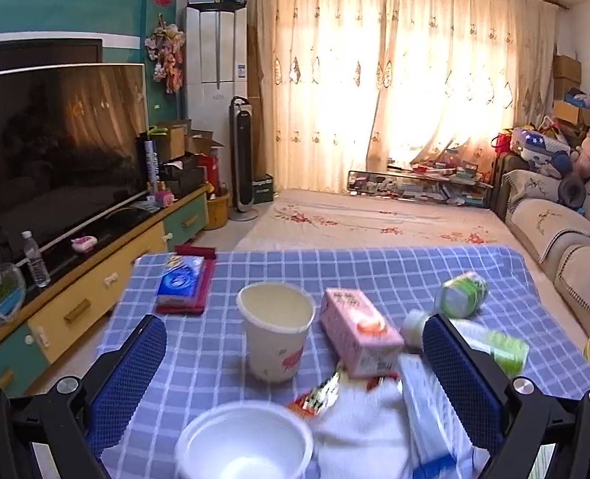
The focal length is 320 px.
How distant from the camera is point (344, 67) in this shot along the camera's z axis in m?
2.451

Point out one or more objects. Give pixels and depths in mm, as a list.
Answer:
- white bowl (244, 451): 203 mm
- paper cup (276, 331): 255 mm
- pink carton (359, 331): 285 mm
- cloth (359, 453): 204 mm

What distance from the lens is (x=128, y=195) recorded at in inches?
68.27

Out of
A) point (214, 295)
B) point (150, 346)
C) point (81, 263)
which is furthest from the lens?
point (81, 263)

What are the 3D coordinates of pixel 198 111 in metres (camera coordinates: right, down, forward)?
(-0.769, -1.026, 2.289)

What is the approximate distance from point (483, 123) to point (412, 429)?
2947mm

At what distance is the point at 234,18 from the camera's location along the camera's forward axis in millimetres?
2054

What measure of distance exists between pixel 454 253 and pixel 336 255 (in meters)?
0.210

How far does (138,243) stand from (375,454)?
1.567 m

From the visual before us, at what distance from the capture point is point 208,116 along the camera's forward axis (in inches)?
91.31

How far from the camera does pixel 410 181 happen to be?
251.0 centimetres

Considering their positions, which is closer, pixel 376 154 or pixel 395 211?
pixel 395 211

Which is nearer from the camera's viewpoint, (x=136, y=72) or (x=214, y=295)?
(x=214, y=295)

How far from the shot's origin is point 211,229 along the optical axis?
7.510 feet

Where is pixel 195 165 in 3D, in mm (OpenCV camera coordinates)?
(-693, -518, 2081)

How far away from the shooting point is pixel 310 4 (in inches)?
87.88

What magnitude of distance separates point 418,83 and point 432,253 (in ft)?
8.162

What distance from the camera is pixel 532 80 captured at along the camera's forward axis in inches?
78.87
